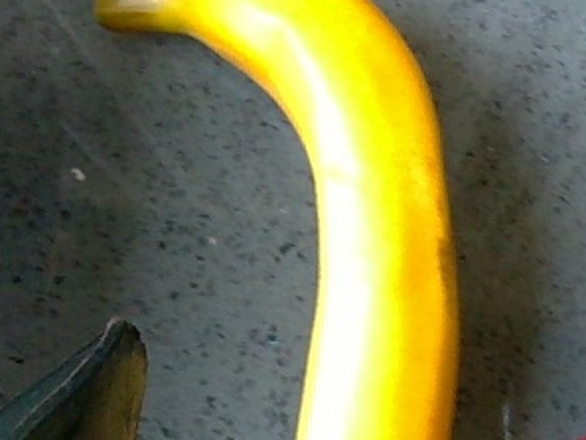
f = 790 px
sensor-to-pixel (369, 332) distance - 0.177 meters
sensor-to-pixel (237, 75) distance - 0.238 meters
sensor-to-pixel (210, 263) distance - 0.223 meters
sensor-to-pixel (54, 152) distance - 0.237 meters
